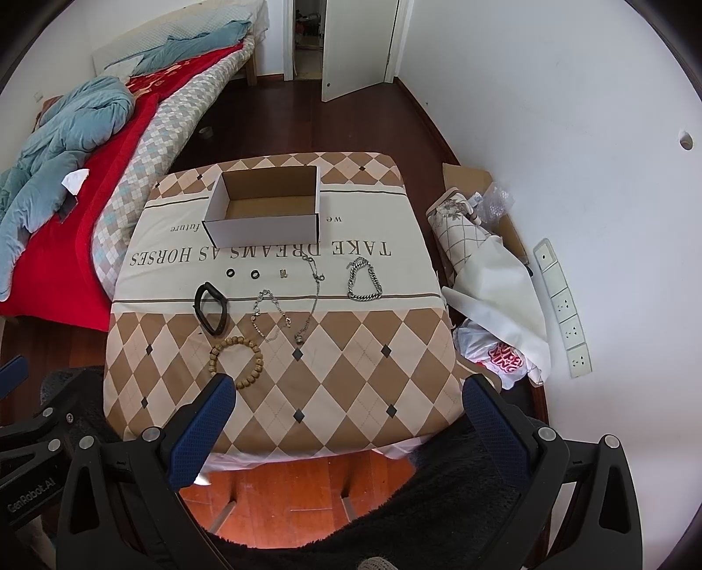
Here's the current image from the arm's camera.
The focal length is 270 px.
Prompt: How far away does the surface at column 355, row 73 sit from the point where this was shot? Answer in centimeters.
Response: 148 cm

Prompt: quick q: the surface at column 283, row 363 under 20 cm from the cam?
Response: no

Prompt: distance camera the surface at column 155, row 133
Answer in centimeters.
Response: 55 cm

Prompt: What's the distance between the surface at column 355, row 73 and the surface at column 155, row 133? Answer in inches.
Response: 63 in

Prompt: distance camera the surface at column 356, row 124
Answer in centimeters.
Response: 140 cm

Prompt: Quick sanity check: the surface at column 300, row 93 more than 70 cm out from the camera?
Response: yes

